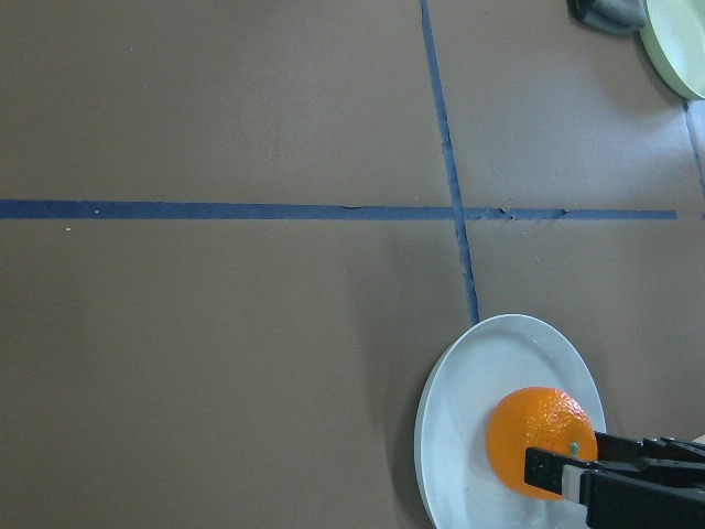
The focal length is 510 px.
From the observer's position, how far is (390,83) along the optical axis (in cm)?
39.3

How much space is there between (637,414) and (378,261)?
12.10 inches

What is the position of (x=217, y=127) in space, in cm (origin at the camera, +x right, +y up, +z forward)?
(-8.4, 8.7, 31.6)

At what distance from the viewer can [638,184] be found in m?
0.54

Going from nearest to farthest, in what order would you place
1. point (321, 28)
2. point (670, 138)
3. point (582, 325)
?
point (321, 28)
point (582, 325)
point (670, 138)

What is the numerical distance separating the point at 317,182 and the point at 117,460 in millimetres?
202

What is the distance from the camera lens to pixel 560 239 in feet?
1.52

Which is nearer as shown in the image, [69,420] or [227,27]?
[69,420]

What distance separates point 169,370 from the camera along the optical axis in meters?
0.28

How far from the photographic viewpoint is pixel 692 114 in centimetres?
63.3

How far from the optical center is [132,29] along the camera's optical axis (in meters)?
0.30

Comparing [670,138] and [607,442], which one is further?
[670,138]

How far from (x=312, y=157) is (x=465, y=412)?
212 millimetres

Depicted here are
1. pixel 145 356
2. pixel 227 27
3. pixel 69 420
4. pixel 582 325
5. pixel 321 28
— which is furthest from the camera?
pixel 582 325

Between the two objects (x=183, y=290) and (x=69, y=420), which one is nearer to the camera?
(x=69, y=420)

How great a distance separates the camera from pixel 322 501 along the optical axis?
1.014ft

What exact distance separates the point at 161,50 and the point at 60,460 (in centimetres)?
23.3

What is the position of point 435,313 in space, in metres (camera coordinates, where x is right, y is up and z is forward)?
(0.061, -0.034, 0.377)

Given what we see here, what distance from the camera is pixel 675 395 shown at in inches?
20.18

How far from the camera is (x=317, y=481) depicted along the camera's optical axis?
1.018ft

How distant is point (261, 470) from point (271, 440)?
1.7 cm

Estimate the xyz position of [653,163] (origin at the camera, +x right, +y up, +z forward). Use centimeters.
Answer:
(33.3, 11.5, 56.7)

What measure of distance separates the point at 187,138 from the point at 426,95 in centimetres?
19.9
